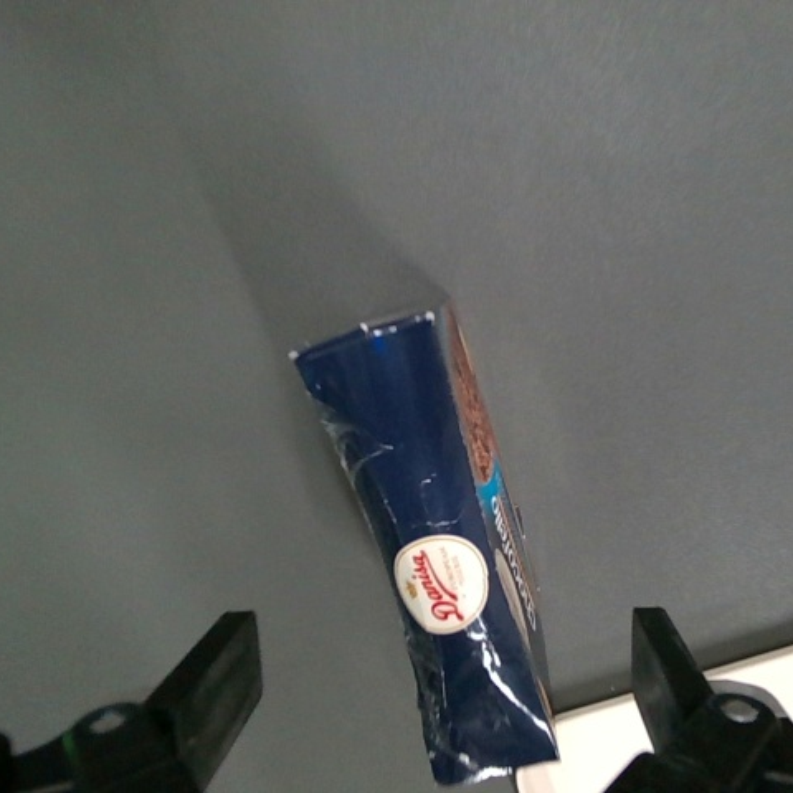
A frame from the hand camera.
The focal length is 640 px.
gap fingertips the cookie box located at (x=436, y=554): 1.5 cm
